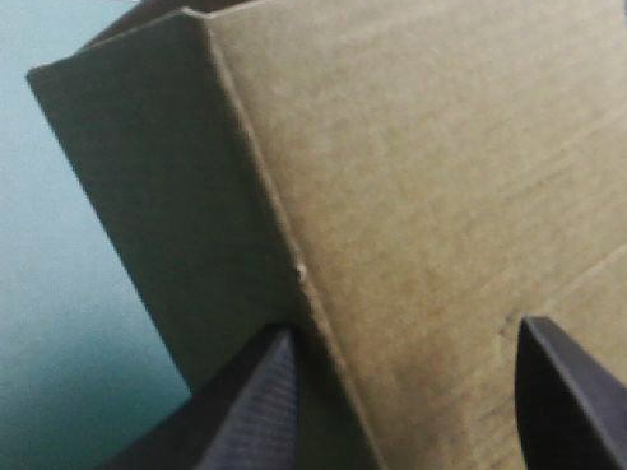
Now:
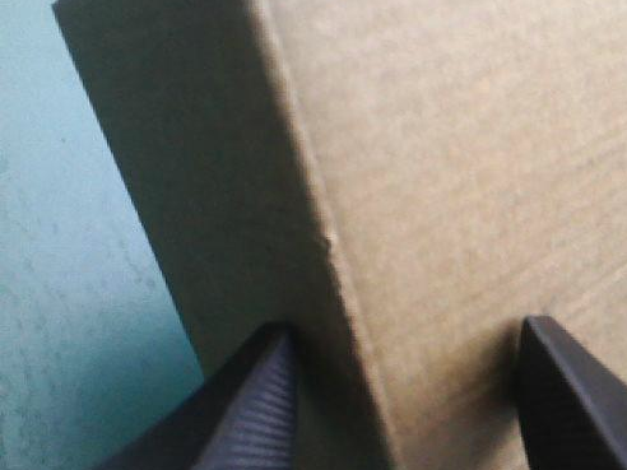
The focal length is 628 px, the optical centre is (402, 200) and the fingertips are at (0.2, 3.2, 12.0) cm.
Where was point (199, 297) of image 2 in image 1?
[185, 330]
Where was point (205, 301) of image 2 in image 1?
[191, 332]
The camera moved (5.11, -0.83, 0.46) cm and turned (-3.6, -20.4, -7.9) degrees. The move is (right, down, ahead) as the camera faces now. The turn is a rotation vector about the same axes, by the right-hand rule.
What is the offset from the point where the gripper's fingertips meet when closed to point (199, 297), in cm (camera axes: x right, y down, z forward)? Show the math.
Match in image 1: (185, 330)
Lens distortion: small
Without the rotation = (185, 330) rotated by (3.6, 20.4, 7.9) degrees = (405, 269)
Shift in x = 405 - 199 = 206 px
Pixels from centre = 405 - 402 = 3 px
Depth = (focal length * move right - pixels from centre * move ahead) / shift = (628 * 5.11 - 3 * 0.46) / 206 = (3209.08 - 1.38) / 206 = 3207.7 / 206 = 15.6 cm
Right of the camera = (x - centre x) * depth / focal length = (199 - 402) * 15.6 / 628 = -5.0 cm
Down from the camera = (y - centre y) * depth / focal length = (297 - 200) * 15.6 / 628 = 2.4 cm
Offset = (right, down, depth) - fingertips = (-5.0, 2.4, 15.6) - (0.2, 3.2, 12.0) = (-5.2, -0.8, 3.6) cm
Between the fingers? no
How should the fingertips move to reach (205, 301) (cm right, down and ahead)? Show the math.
Match in image 1: (191, 332)
Lens distortion: small
Without the rotation = (191, 332) rotated by (3.6, 20.4, 7.9) degrees = (410, 272)
Shift in x = 410 - 205 = 205 px
Pixels from centre = 410 - 402 = 8 px
Depth = (focal length * move right - pixels from centre * move ahead) / shift = (628 * 5.11 - 8 * 0.46) / 205 = (3209.08 - 3.68) / 205 = 3205.4 / 205 = 15.6 cm
Right of the camera = (x - centre x) * depth / focal length = (205 - 402) * 15.6 / 628 = -4.9 cm
Down from the camera = (y - centre y) * depth / focal length = (301 - 200) * 15.6 / 628 = 2.5 cm
Offset = (right, down, depth) - fingertips = (-4.9, 2.5, 15.6) - (0.2, 3.2, 12.0) = (-5.1, -0.7, 3.6) cm
Between the fingers? no
